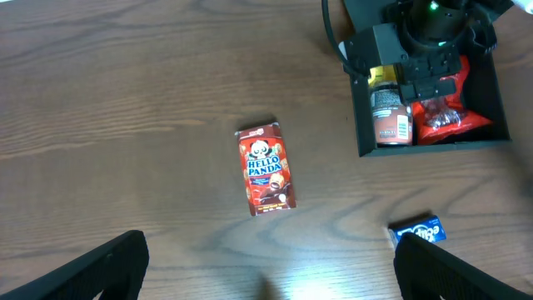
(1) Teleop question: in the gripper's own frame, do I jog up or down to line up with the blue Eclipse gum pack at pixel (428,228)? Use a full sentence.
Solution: In the gripper's own frame, pointing straight at the blue Eclipse gum pack at pixel (428,228) requires the gripper to move down.
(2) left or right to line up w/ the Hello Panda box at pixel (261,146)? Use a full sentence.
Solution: For alignment with the Hello Panda box at pixel (261,146), the direction of travel is left.
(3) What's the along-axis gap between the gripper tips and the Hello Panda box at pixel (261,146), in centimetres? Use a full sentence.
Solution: Looking down the gripper's axis, the fingertips are behind the Hello Panda box at pixel (261,146) by 33.5 cm.
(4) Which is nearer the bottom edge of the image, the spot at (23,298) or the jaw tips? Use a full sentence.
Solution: The spot at (23,298) is nearer the bottom of the image than the jaw tips.
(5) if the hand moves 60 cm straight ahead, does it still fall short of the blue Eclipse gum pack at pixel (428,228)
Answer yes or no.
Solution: no
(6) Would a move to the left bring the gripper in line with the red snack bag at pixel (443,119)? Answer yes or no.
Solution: no
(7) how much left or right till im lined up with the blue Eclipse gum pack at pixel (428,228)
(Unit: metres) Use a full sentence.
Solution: To be in line with the blue Eclipse gum pack at pixel (428,228), the fingertips should slide 0.258 m to the right.
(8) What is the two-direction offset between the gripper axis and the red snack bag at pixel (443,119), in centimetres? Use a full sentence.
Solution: Aligning the claw with the red snack bag at pixel (443,119) in the tool frame takes 28.1 cm to the right and 7.4 cm down.
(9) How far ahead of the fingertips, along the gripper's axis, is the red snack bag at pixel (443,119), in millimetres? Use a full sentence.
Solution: In the pointing direction, the distance still to close between the jaws and the red snack bag at pixel (443,119) is 337 mm.
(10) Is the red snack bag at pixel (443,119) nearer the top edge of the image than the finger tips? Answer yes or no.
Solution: Yes.
